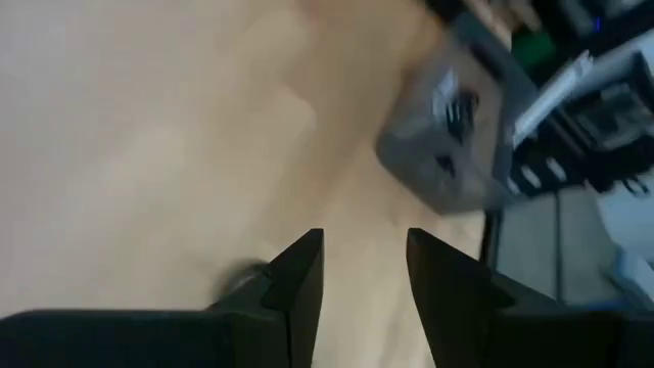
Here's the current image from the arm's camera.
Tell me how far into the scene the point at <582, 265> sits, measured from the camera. I'd say 76.0 inches.
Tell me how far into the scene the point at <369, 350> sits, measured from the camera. I'd say 10.5 inches.
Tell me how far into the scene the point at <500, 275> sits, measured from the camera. I'd say 2.9 inches.
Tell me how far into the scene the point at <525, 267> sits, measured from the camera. I'd say 63.0 inches.
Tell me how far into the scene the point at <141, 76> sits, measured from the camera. I'd say 9.2 inches.
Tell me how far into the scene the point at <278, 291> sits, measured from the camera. I'd say 2.6 inches.
